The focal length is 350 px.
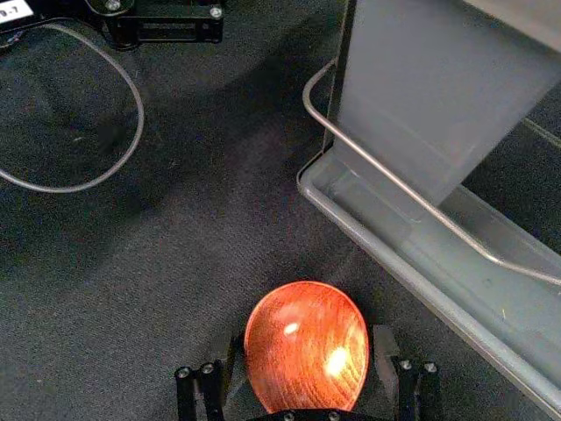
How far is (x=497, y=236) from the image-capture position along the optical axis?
193 mm

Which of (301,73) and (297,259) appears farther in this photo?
(301,73)

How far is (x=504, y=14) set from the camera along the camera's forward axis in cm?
6.9

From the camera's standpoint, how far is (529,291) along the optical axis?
186 mm

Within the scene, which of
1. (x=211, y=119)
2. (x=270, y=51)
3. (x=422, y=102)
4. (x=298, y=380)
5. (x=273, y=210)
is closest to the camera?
(x=422, y=102)

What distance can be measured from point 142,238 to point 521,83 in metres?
0.199

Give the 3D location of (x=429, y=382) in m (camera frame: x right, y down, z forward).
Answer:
(0.055, 0.063, 0.125)

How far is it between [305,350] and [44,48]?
0.299 metres

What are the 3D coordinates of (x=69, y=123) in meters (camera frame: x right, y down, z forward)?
(-0.151, -0.063, 0.246)

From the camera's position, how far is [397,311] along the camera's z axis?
19.1 cm

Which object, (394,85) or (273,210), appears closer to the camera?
(394,85)

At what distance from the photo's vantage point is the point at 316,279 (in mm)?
200

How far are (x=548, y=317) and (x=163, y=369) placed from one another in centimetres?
20.8

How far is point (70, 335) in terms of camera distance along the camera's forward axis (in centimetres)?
19.5

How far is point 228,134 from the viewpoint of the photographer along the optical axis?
0.237 meters

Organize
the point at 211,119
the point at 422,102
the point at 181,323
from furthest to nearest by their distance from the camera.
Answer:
the point at 211,119 → the point at 181,323 → the point at 422,102

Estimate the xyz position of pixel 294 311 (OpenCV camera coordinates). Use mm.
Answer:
(8, 52, 178)

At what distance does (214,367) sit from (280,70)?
20.7 cm

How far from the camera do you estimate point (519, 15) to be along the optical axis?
6.7 centimetres

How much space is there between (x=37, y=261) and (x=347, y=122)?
0.202 m

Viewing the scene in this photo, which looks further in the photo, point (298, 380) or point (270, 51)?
point (270, 51)

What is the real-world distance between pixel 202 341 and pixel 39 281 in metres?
0.108

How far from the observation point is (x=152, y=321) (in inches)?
7.73
